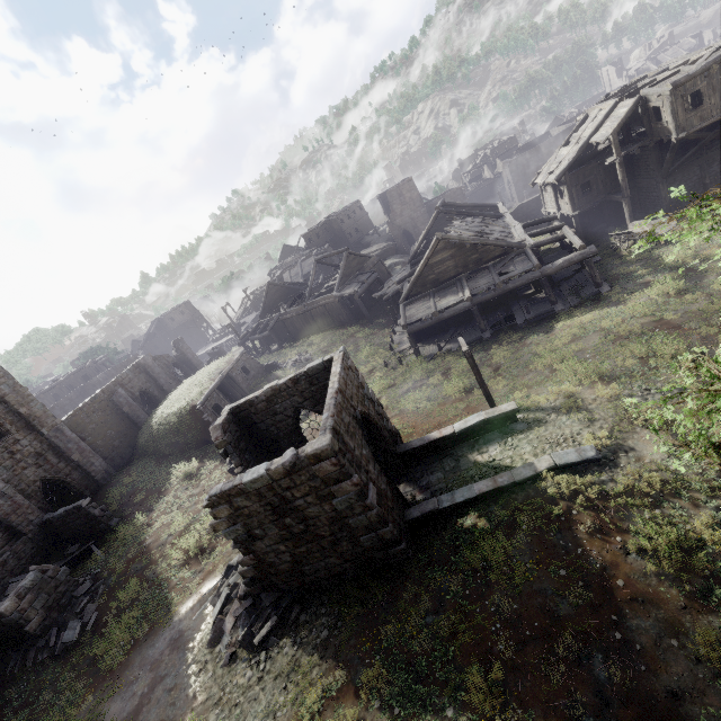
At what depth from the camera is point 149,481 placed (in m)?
22.8

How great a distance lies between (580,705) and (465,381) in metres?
13.2

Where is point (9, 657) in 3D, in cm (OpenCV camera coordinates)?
(-1356, 1147, 1393)

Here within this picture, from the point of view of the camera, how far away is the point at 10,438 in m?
20.8

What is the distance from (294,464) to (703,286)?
20.5m

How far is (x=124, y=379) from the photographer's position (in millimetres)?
29344

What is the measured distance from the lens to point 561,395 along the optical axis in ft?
45.9

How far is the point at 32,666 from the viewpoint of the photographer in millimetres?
13672

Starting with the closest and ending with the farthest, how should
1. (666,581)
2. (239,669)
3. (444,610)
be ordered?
(666,581) → (444,610) → (239,669)

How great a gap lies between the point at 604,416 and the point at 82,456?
29046mm

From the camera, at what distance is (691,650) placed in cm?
652

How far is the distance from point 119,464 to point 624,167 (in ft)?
136

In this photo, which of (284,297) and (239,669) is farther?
(284,297)

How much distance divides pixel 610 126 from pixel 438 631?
32.2m

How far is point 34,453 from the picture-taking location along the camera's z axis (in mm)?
21500

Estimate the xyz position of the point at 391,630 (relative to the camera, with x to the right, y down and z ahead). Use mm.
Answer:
(783, 6818, 9109)

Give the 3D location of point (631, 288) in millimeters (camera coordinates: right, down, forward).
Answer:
(14409, -3804, 19172)

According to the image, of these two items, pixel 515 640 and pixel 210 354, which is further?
pixel 210 354

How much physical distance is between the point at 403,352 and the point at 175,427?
55.2 feet

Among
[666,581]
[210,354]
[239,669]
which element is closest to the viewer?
[666,581]

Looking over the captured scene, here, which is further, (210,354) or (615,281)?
(210,354)

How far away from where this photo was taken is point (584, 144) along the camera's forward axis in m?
26.8

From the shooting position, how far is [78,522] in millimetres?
19594
